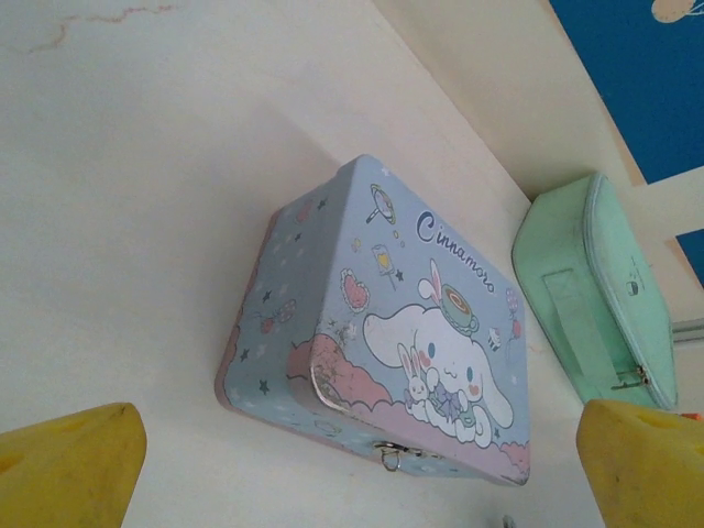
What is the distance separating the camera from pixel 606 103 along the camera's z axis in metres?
0.51

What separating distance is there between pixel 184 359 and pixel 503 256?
385 mm

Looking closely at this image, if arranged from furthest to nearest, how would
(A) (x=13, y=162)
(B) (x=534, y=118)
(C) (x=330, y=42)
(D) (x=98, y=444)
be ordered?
1. (B) (x=534, y=118)
2. (C) (x=330, y=42)
3. (A) (x=13, y=162)
4. (D) (x=98, y=444)

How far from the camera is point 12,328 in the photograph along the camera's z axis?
0.16 metres

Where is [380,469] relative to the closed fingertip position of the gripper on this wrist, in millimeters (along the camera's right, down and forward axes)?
(15, 93, 173)

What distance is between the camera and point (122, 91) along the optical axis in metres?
0.22

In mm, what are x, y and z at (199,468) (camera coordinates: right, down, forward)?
(-68, 91, 191)

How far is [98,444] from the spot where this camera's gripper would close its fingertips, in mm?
51

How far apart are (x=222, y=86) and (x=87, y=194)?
11.4 centimetres

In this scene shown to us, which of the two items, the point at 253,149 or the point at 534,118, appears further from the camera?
the point at 534,118

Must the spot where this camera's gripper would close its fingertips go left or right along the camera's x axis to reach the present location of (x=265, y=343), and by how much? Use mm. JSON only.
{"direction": "left", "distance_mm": 40}

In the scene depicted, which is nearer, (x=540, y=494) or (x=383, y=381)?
(x=383, y=381)

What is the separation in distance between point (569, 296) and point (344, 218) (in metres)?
0.37

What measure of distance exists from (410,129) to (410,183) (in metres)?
0.06

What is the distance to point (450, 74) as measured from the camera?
51.4 centimetres

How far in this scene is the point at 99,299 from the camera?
0.598 feet

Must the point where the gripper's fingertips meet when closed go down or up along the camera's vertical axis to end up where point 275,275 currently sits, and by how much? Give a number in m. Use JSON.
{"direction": "up", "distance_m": 0.029}

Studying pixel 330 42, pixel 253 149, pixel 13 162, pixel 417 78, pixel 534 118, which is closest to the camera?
pixel 13 162

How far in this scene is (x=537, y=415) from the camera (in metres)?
0.44

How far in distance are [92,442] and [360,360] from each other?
0.11 metres

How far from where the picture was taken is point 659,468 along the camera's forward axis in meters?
0.07

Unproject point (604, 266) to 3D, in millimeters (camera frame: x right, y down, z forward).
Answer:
(261, 4, 445)

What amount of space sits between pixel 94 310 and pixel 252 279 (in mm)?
78

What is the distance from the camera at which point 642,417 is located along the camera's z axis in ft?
0.26

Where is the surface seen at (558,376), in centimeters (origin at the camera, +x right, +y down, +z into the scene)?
(24.1, 13.3, 50.5)

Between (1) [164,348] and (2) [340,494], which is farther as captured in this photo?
(2) [340,494]

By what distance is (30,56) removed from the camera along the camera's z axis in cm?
19.0
